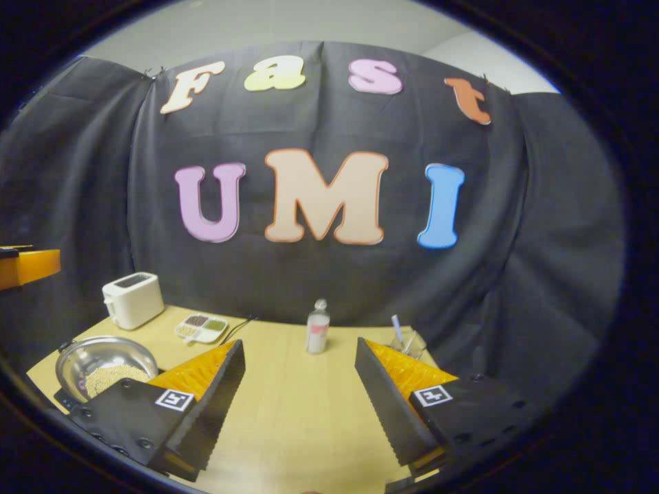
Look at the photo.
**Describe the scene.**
A two-jawed gripper with orange inner parts reaches over a light wooden table in front of a dark cloth backdrop with colourful letters spelling "Fast UMI". On the table are a metal bowl, a white toaster-like appliance, a divided tray with small contents, a bottle, and a container with something upright in it at the right.

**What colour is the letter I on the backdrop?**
Blue

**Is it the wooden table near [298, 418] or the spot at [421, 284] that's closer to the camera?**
The wooden table near [298, 418].

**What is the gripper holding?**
Nothing; its jaws are open and empty.

